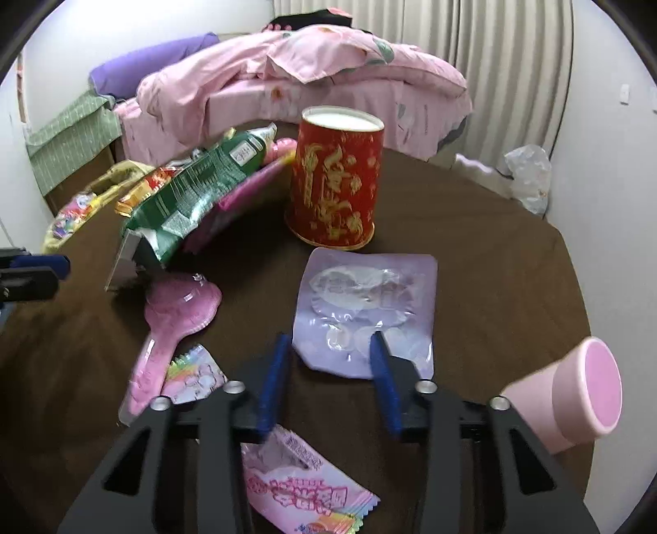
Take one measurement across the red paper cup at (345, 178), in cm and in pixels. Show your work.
Real size ≈ 5.5 cm
Edge pixels: (291, 173), (378, 182)
Size in the image = √((378 - 291)² + (182 - 173)²) = 87 px
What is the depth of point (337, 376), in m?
0.121
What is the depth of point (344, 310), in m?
0.135
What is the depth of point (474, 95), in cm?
130.3
